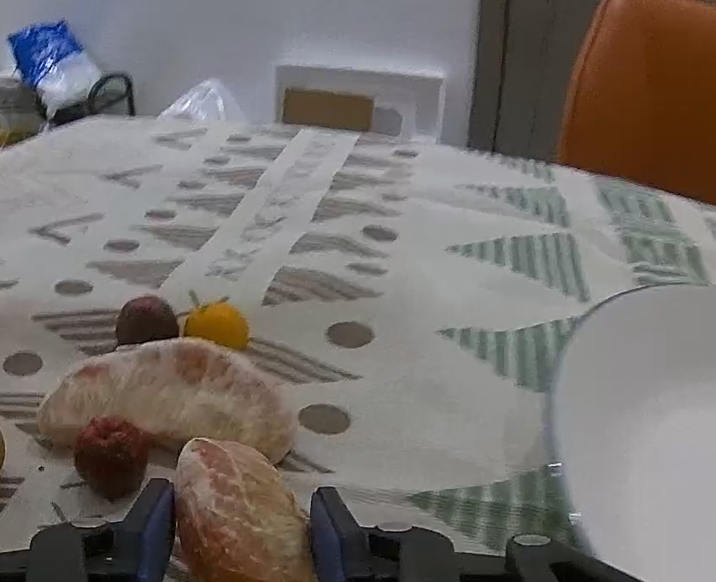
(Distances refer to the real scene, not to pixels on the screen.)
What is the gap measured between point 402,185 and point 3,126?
1970mm

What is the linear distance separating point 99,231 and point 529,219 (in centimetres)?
25.2

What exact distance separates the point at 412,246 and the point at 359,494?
168 mm

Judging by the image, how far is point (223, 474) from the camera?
4.86 inches

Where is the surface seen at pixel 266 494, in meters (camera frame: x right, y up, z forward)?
(-0.018, -0.040, 0.121)

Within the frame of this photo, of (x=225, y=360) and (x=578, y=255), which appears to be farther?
(x=578, y=255)

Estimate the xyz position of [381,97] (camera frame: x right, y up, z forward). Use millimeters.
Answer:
(75, 523, 1676)

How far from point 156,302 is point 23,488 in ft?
0.30

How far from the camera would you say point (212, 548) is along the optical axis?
0.11 meters

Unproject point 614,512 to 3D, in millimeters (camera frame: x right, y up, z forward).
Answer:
(79, -64, 173)

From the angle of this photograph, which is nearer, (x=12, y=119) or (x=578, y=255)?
(x=578, y=255)

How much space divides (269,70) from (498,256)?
61.73 inches

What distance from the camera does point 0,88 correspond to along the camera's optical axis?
174.7cm

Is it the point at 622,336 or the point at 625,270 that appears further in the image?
the point at 625,270

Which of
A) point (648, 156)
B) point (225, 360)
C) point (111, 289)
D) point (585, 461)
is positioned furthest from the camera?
point (648, 156)

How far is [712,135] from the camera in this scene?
0.65m

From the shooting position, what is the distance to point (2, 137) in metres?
1.90

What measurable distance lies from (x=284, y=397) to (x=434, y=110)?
1555mm

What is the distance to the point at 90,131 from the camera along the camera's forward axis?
0.52m

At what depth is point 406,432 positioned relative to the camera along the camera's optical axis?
0.22 meters

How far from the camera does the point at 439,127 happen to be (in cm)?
168.6

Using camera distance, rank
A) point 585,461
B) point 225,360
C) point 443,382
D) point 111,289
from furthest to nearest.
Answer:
point 111,289 > point 443,382 > point 225,360 > point 585,461

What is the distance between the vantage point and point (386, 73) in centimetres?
164.1
